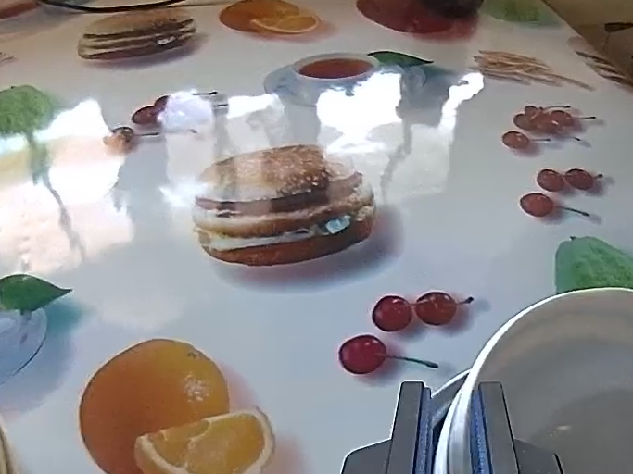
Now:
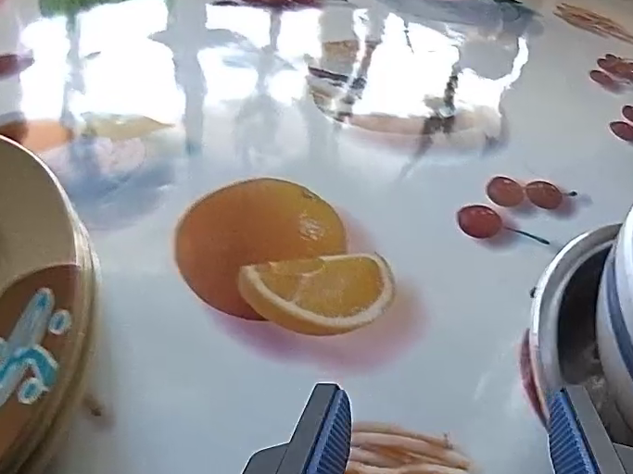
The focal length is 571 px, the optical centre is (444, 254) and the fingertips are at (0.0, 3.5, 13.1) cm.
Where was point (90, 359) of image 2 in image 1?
out of view
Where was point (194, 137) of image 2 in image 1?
[92, 298]
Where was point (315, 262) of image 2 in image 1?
[201, 424]
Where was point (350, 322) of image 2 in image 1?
out of view
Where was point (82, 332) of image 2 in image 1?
out of view
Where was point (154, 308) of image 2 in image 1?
out of view
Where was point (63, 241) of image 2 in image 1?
out of view
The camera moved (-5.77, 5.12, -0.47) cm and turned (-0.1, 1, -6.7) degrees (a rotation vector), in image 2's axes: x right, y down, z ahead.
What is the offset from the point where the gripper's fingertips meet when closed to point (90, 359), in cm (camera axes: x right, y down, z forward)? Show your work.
Match in image 1: out of view, so can't triangulate
Depth ~ 13.9 cm
Right of the camera ~ -10.2 cm
Down from the camera ~ 3.0 cm
Offset = (right, down, depth) - fingertips = (-10.2, 3.0, 13.9) - (0.0, 3.5, 13.1) = (-10.2, -0.5, 0.8) cm
Between the fingers? no
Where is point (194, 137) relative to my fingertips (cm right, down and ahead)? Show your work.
Match in image 1: (92, 298)
Lens distortion: too large to triangulate
Depth ~ 22.0 cm
Right of the camera ~ -10.5 cm
Down from the camera ~ -4.9 cm
Offset = (right, down, depth) - fingertips = (-10.5, -4.9, 22.0) - (0.0, 3.5, 13.1) = (-10.5, -8.4, 8.9) cm
Between the fingers? no
